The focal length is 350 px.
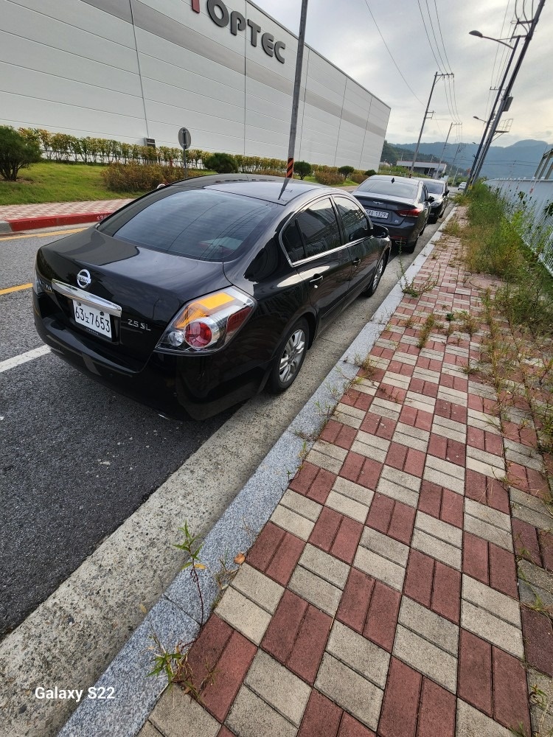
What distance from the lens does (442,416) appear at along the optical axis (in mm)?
2887

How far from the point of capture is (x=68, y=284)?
2117 millimetres

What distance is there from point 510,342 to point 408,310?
1.32 m

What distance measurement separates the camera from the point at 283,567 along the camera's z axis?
1.72 meters

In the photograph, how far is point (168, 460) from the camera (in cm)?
231

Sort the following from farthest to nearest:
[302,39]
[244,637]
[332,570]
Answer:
[302,39], [332,570], [244,637]

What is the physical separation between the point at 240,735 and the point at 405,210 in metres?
7.81

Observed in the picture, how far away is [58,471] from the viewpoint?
6.93 ft

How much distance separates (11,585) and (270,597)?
1.17 metres

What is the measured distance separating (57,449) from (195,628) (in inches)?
56.4

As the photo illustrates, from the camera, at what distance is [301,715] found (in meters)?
1.27

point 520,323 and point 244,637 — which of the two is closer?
point 244,637

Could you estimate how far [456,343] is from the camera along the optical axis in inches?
163

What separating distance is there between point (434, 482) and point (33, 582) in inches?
88.7

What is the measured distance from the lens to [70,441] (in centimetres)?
232

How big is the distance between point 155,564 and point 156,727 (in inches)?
24.3

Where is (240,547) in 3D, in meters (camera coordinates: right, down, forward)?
(-0.18, 0.91, 1.79)

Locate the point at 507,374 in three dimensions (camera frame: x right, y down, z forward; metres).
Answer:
(2.32, 0.06, 3.53)

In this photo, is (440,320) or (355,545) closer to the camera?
(355,545)

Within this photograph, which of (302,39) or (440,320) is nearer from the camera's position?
(440,320)

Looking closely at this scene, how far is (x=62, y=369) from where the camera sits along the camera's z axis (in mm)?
2959

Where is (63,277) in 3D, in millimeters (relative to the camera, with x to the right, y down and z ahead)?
(-1301, -557, 2146)

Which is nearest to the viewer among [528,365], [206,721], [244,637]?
[206,721]
